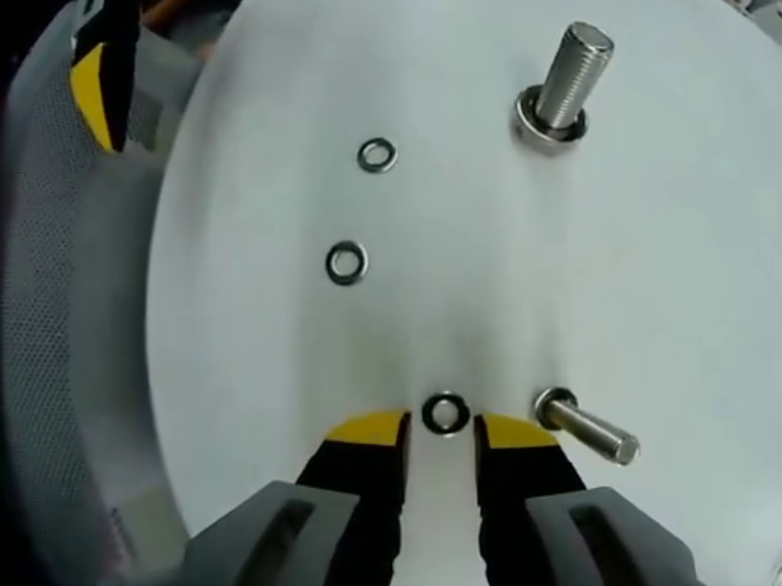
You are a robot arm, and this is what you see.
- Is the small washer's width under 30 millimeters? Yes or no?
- yes
